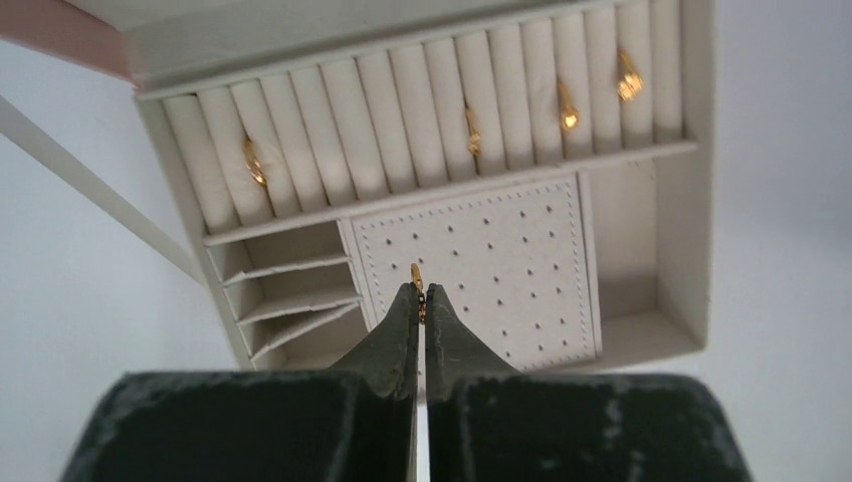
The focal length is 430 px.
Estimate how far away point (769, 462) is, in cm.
34.9
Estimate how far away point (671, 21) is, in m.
0.174
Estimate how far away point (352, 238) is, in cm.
19.1
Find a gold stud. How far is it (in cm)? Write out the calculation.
Position in the image: (631, 82)
Edge pixels: (630, 58), (630, 99)
Size in pixels = 99 − 58 = 41 px
Actual size ≈ 1.6 cm
Distance = focal length × actual size ÷ size in pixels = 430 × 1.6 ÷ 41 = 16.8 cm
